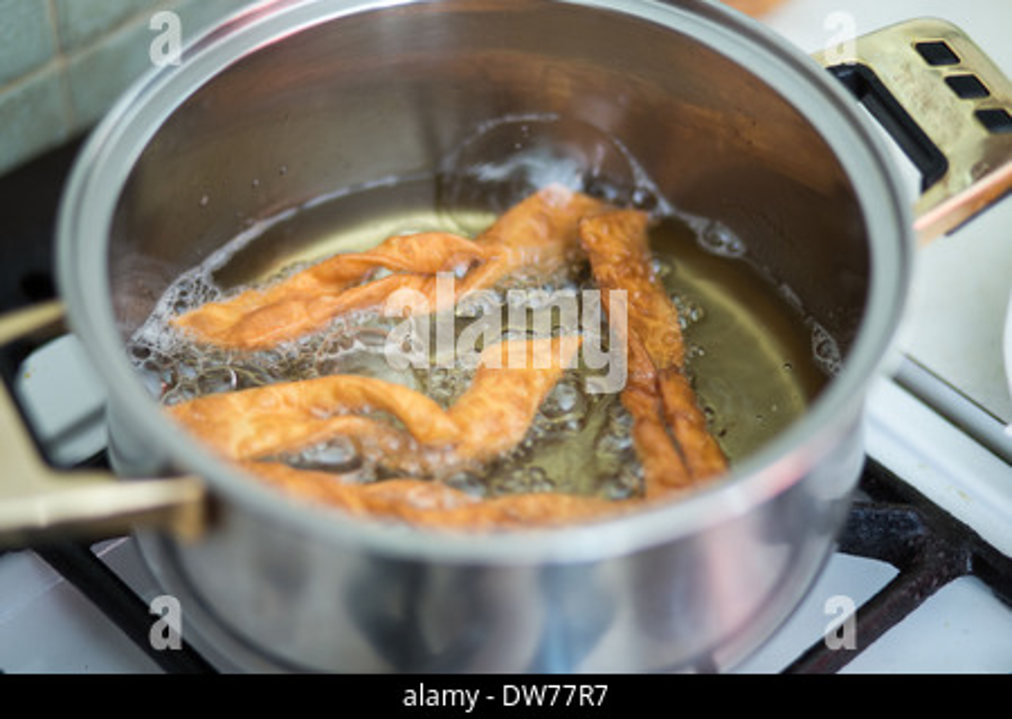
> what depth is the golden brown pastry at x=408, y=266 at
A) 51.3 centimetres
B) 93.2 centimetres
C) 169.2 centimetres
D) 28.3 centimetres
A
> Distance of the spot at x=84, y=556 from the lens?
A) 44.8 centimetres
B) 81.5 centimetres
A
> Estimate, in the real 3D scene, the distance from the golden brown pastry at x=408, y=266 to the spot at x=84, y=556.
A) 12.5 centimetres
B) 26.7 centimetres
A
